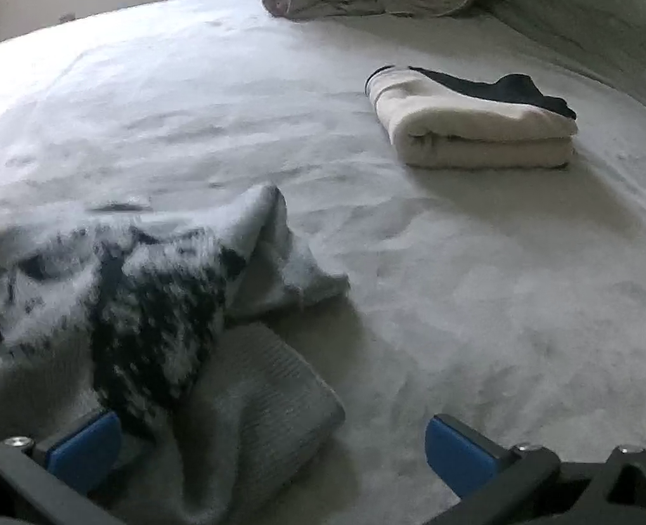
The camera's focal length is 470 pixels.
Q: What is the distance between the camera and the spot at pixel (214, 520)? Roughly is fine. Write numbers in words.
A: fourteen centimetres
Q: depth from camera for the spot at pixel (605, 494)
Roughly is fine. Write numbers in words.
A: six centimetres
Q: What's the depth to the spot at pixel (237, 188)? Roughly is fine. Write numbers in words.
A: thirty-six centimetres
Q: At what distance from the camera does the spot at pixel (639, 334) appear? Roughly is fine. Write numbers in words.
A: twenty-five centimetres
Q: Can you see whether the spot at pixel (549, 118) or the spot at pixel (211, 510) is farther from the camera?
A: the spot at pixel (549, 118)
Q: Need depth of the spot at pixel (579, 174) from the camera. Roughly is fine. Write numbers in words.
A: thirty-nine centimetres
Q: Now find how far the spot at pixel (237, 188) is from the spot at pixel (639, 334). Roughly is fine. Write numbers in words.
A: thirty-one centimetres
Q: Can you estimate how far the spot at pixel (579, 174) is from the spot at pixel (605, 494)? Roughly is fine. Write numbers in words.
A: forty centimetres
